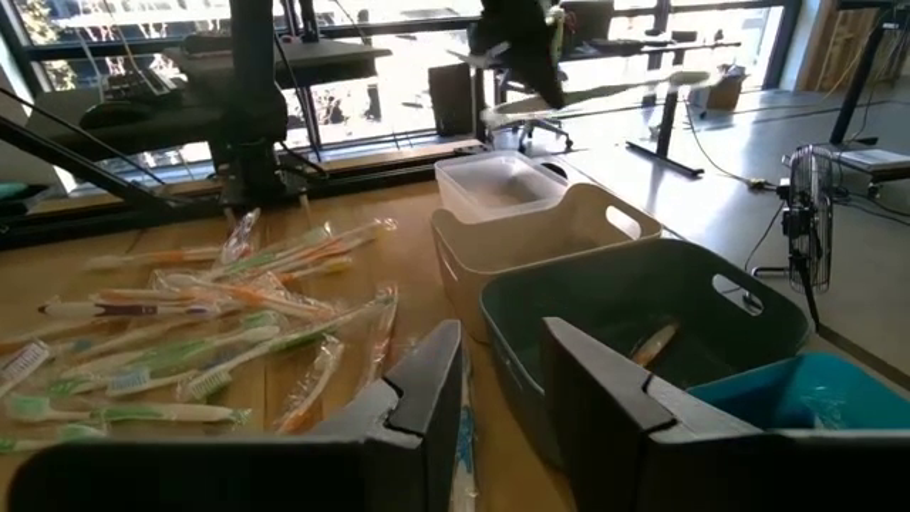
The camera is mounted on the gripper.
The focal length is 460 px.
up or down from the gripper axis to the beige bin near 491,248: down
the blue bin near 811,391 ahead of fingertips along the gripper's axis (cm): 15
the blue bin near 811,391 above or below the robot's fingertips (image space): below
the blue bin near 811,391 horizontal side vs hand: right
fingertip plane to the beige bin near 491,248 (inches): 15
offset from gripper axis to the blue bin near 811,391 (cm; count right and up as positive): (21, -13)
